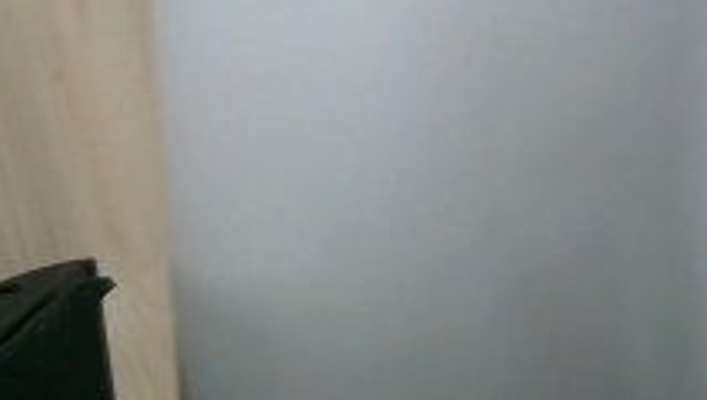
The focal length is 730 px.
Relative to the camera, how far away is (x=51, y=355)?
0.07 m

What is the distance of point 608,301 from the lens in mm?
55

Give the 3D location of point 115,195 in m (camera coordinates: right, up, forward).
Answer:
(-0.064, 0.001, 0.200)

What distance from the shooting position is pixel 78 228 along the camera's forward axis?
20.6 cm

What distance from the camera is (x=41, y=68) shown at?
20.6cm

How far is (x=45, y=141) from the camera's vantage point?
8.17 inches

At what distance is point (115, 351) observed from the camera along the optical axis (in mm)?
205

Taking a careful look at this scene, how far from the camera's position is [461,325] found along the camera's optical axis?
5.6 cm

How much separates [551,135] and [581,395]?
0.84 inches

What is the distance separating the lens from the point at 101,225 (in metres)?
0.20

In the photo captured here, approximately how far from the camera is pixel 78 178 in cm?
20.4

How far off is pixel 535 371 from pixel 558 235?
0.037 feet

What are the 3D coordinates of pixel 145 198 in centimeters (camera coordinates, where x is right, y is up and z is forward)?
(-5.5, 0.0, 19.6)

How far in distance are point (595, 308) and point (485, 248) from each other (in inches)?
0.40

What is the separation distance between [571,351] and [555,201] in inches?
0.48

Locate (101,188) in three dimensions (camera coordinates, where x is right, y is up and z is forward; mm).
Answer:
(-68, 3, 201)
